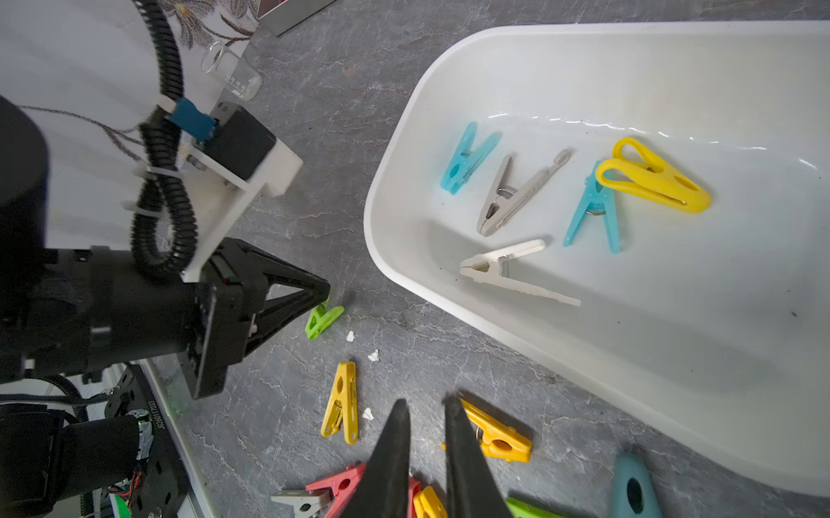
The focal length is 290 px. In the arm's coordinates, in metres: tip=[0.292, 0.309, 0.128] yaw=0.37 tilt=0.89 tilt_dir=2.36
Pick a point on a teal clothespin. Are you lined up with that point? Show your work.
Teal clothespin: at (468, 159)
Going straight down, the gripper lands at: (501, 388)
Offset right in the image: about -0.007 m
Offset up in the image: about 0.155 m
Image right, in the arm's axes = (cos(yaw), sin(yaw)) = (cos(0.37), sin(0.37)) = (0.932, 0.362)
Image up, in the arm's axes = (-sin(yaw), cos(yaw)) = (-0.362, 0.932)
Move = offset right * image right + offset up * image up = -0.007 * (0.932, 0.362) + 0.155 * (-0.362, 0.932) = (-0.063, 0.142) m
Goal = tip + move = (0.292, 0.309) + (-0.063, 0.142) = (0.229, 0.451) m
Distance to move = sqrt((-0.063)^2 + 0.142^2) = 0.155 m
Lined up (within 0.02 m)? 0.155 >= 0.02, so no
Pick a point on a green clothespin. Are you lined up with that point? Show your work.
Green clothespin: at (321, 317)
Going straight down, the gripper lands at: (501, 388)
Offset right in the image: about -0.149 m
Offset up in the image: about 0.049 m
Image right, in the arm's axes = (cos(yaw), sin(yaw)) = (cos(0.37), sin(0.37)) = (0.932, 0.362)
Image up, in the arm's axes = (-sin(yaw), cos(yaw)) = (-0.362, 0.932)
Move = offset right * image right + offset up * image up = -0.149 * (0.932, 0.362) + 0.049 * (-0.362, 0.932) = (-0.157, -0.008) m
Goal = tip + move = (0.292, 0.309) + (-0.157, -0.008) = (0.135, 0.301) m
Distance to move = sqrt((-0.157)^2 + (-0.008)^2) = 0.157 m
Lined up (within 0.02 m)? 0.157 >= 0.02, so no
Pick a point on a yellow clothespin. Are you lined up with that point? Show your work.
Yellow clothespin: at (658, 182)
Going straight down, the gripper lands at: (501, 388)
Offset right in the image: about 0.101 m
Offset up in the image: about 0.105 m
Image right, in the arm's axes = (cos(yaw), sin(yaw)) = (cos(0.37), sin(0.37)) = (0.932, 0.362)
Image up, in the arm's axes = (-sin(yaw), cos(yaw)) = (-0.362, 0.932)
Move = offset right * image right + offset up * image up = 0.101 * (0.932, 0.362) + 0.105 * (-0.362, 0.932) = (0.056, 0.134) m
Goal = tip + move = (0.292, 0.309) + (0.056, 0.134) = (0.348, 0.443) m
Distance to move = sqrt(0.056^2 + 0.134^2) = 0.145 m
Lined up (within 0.02 m)? 0.145 >= 0.02, so no
